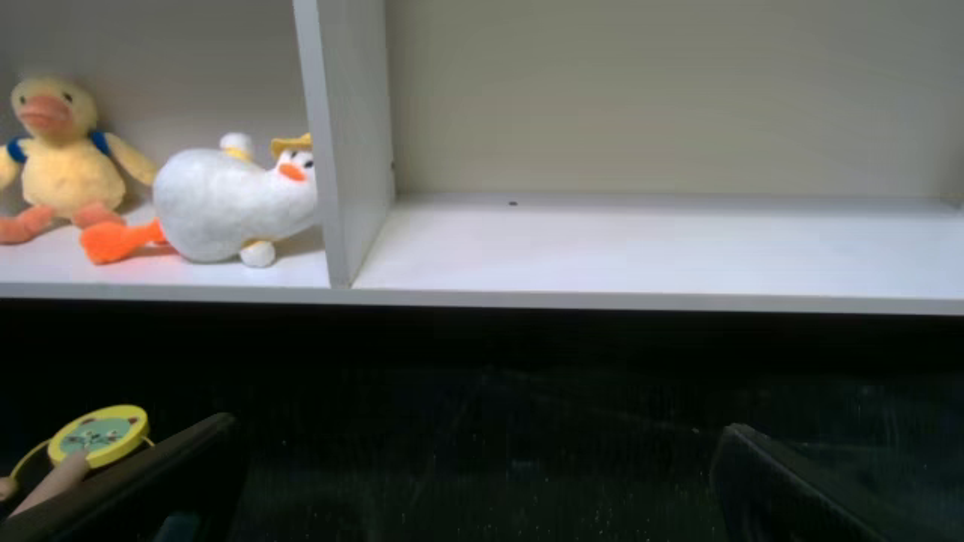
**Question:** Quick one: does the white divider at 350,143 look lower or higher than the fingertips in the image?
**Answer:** Higher.

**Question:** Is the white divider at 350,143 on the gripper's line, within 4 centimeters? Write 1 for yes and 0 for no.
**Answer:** 0

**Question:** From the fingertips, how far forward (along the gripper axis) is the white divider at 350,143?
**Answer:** 24.4 centimeters.

